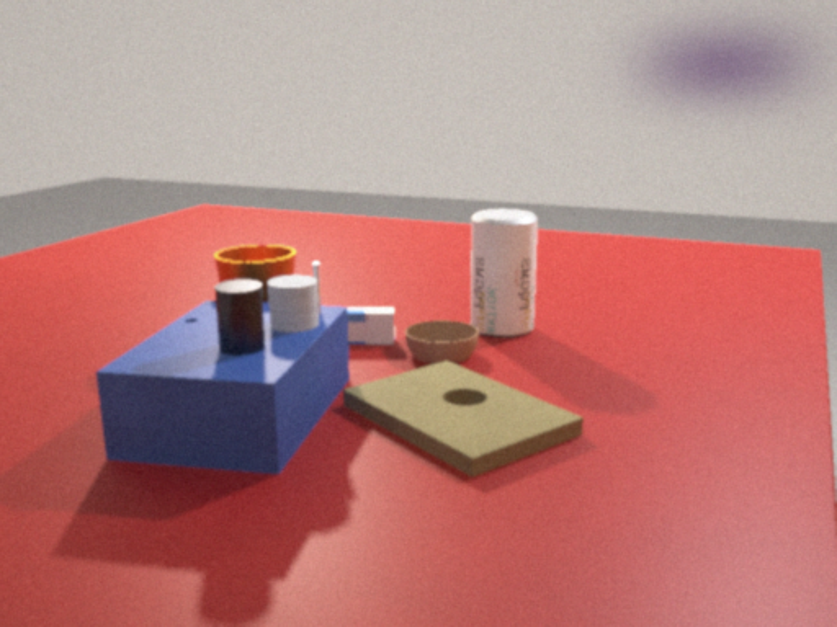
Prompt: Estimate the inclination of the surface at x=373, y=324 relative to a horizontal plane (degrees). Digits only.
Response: 90

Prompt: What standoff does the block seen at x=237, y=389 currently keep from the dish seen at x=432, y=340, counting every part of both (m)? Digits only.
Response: 0.07

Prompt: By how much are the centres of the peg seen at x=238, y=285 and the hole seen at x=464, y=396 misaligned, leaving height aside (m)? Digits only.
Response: 0.17

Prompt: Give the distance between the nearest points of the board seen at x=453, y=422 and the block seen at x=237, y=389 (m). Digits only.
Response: 0.01

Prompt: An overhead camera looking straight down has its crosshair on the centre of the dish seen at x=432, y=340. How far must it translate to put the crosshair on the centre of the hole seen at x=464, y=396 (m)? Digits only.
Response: 0.14

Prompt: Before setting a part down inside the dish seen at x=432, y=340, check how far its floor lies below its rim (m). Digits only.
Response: 0.02

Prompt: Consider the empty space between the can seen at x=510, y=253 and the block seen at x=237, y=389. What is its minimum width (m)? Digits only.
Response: 0.17

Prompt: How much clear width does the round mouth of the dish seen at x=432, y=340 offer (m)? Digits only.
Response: 0.07

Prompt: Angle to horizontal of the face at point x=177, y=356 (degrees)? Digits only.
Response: 0

